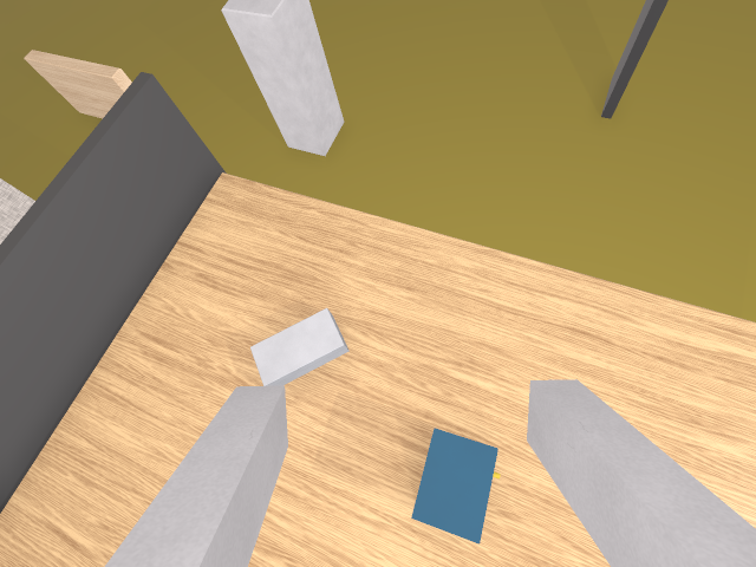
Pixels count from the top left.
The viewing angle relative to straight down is 25°.
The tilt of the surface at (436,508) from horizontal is 0°.
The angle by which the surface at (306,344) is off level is 0°.
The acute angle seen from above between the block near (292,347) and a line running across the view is 26°.
